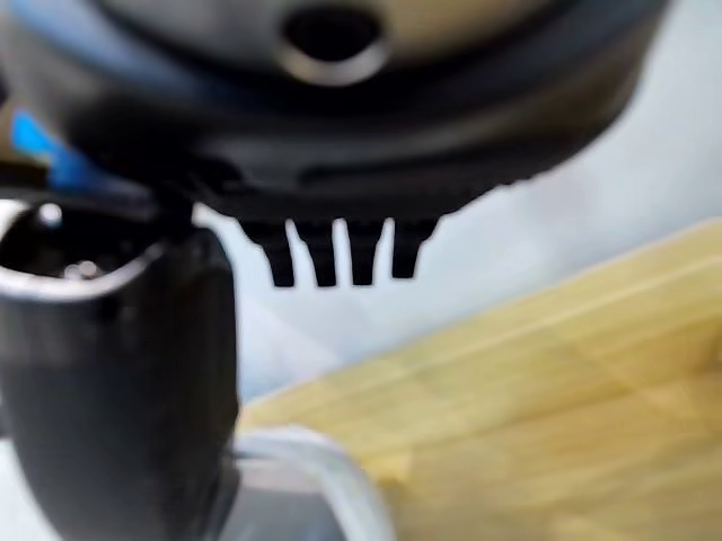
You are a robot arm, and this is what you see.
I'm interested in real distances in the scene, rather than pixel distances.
Q: How far does the spot at pixel [650, 91] sit from the spot at pixel [23, 306]? A rough figure will do.
A: The actual distance between the spot at pixel [23, 306] and the spot at pixel [650, 91] is close to 12 inches.
Q: What's the depth to the spot at pixel [311, 214]? A rough figure will do.
A: The spot at pixel [311, 214] lies at roughly 3 inches from the camera.
Q: Distance from camera: which is greater, the spot at pixel [197, 428] or the spot at pixel [481, 38]?
A: Of the spot at pixel [197, 428] and the spot at pixel [481, 38], the one sitting further away is the spot at pixel [197, 428].
Q: What distance is the spot at pixel [650, 91] from the camera at? A rough figure will do.
A: The camera is separated from the spot at pixel [650, 91] by 8 inches.
Q: From where this photo was taken, how far away is the spot at pixel [704, 227]? A rough figure will do.
A: Measured from the camera, the spot at pixel [704, 227] is 8 inches away.
Q: which is deeper the spot at pixel [23, 306] or the spot at pixel [617, 134]
A: Of the spot at pixel [23, 306] and the spot at pixel [617, 134], the one sitting further away is the spot at pixel [617, 134].
